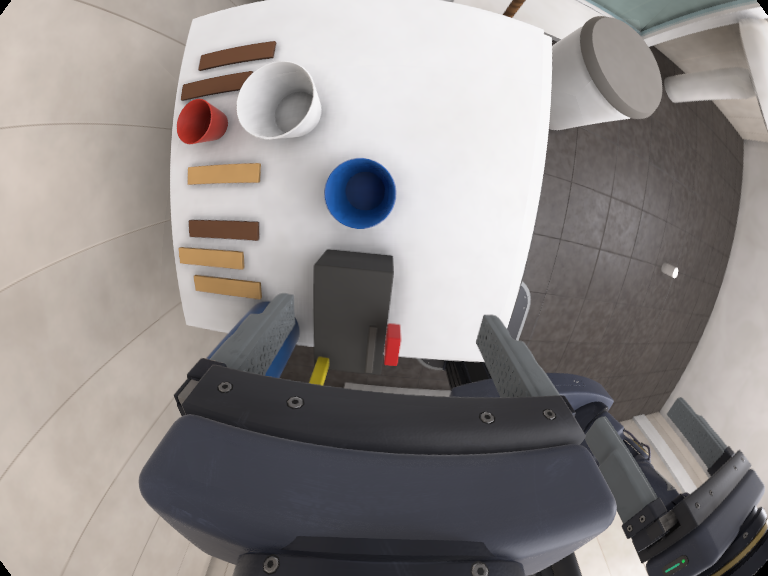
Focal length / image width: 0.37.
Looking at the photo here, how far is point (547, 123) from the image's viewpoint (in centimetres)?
33.2

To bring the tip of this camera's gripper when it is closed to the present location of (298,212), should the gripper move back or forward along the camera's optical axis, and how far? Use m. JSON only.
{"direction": "forward", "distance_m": 0.233}

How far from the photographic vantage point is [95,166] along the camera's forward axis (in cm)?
37.5

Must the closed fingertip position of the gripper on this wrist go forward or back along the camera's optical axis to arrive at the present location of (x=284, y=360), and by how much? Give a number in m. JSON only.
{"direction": "forward", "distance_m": 0.223}

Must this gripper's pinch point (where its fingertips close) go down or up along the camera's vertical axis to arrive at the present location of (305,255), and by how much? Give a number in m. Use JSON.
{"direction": "up", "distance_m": 0.068}

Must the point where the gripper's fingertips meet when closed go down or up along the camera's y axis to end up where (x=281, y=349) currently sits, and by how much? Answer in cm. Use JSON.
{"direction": "down", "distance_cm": 6.9}

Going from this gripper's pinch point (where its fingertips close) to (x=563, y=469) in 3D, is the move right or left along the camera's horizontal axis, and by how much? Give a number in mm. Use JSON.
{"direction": "right", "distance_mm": 40}

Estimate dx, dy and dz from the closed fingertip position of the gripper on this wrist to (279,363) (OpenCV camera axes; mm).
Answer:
(-147, 86, 202)

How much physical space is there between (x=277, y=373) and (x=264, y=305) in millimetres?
123

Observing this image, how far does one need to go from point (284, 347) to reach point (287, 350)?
1.2 cm

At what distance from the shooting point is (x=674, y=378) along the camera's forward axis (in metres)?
1.664

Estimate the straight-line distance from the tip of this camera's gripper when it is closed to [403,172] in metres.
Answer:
0.277

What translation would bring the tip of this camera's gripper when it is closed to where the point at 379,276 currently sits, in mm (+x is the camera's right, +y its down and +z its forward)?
(-8, -33, 184)

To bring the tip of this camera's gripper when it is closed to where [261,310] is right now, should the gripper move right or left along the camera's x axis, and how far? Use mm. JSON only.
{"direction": "left", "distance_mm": 192}

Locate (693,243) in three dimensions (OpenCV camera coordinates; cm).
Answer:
(229.8, -33.0, 117.6)

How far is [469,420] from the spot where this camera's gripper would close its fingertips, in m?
0.100

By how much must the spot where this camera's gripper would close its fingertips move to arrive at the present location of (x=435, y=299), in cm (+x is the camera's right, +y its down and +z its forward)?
(7.9, 0.0, 28.1)

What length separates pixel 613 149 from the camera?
103.3 cm

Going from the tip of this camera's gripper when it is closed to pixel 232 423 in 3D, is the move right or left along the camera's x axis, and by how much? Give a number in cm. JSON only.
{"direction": "left", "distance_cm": 3.9}
